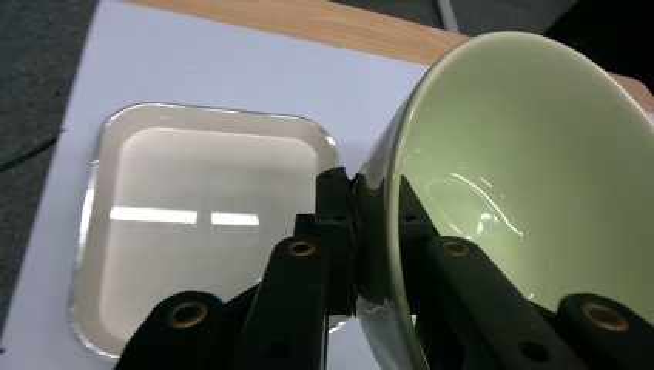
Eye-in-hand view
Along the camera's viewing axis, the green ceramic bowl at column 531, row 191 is 14.3 cm out.
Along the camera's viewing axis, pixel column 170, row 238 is 19.9 cm out.
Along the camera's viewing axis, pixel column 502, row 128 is 13.3 cm out.
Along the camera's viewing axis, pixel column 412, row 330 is 6.5 cm out.
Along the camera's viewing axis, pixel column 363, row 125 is 29.0 cm out.
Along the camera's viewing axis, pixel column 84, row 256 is 16.7 cm out.
